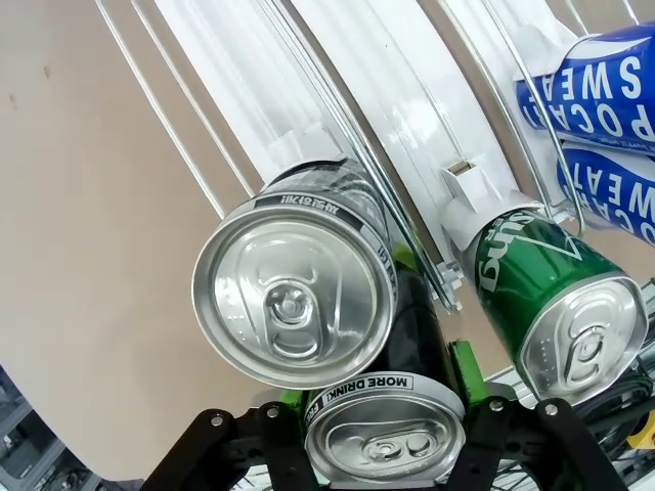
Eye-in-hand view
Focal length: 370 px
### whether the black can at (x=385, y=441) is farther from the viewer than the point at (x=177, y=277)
Nope.

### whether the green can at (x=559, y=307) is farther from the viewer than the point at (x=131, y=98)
Nope.

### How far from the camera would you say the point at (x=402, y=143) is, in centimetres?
20.8 cm from the camera.

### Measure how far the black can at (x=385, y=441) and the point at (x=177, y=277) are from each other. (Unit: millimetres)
Estimated: 217 mm.

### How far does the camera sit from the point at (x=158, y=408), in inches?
Roughly 12.8 in.

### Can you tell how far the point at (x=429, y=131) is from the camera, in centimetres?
Looks like 20.4 cm.

